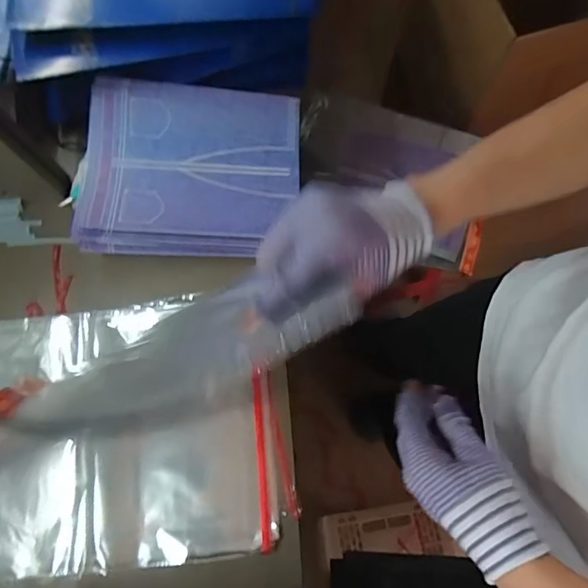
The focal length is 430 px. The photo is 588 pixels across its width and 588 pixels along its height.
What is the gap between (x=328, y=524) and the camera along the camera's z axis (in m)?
1.205

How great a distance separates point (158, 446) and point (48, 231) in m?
0.347

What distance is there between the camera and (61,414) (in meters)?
0.505

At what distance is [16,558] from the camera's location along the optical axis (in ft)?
1.661

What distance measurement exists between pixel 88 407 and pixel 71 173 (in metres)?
0.368

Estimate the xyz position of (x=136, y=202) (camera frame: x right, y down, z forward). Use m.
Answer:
(-0.210, -0.121, 0.573)

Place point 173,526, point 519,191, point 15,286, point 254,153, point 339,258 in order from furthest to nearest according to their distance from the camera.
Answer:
point 15,286 → point 254,153 → point 173,526 → point 519,191 → point 339,258

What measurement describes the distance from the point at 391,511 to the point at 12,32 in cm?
132.9

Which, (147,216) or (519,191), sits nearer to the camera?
(519,191)

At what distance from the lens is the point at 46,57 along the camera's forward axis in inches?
22.72

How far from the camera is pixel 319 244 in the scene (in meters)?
0.270

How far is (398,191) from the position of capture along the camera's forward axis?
1.003 ft

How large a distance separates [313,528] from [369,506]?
0.553 ft

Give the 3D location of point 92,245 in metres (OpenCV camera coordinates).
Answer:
(-0.267, -0.065, 0.571)

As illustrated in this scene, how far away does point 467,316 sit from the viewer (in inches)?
42.89

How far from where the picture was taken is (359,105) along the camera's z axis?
93.8cm

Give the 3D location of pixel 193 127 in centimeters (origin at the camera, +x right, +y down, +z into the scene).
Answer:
(-14.3, -23.7, 61.6)

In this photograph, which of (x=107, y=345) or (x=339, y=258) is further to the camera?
(x=107, y=345)

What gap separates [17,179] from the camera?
0.578 metres

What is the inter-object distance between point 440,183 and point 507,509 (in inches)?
9.33

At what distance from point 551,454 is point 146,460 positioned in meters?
0.437

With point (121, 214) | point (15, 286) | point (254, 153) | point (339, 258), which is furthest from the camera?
point (15, 286)
